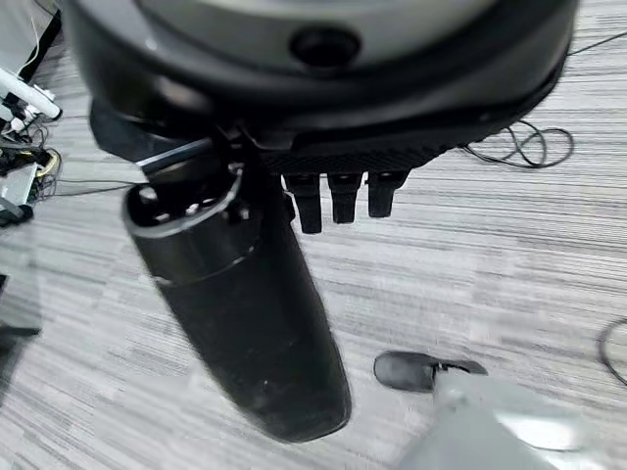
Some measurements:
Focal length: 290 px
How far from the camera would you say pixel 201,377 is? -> Close to 673 millimeters.
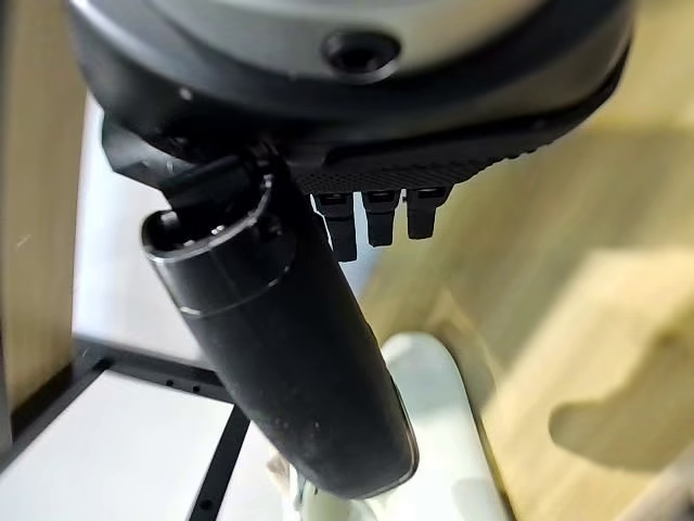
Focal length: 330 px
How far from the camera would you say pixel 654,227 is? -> Close to 132 millimeters.
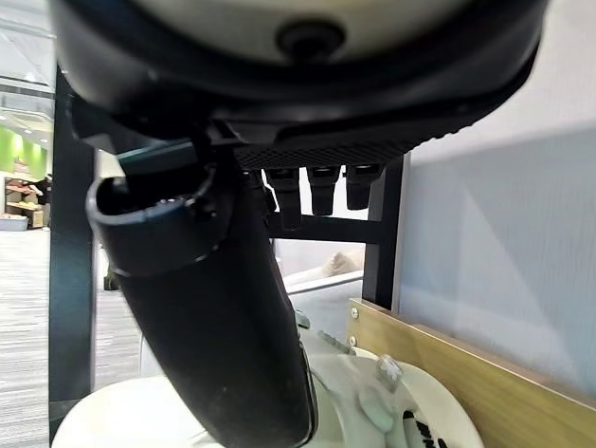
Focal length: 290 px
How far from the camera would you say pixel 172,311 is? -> Close to 63 millimeters.
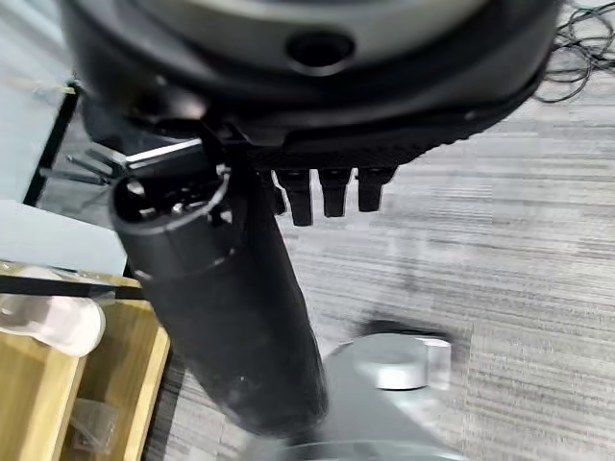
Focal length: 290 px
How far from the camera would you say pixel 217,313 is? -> Close to 68 millimeters.
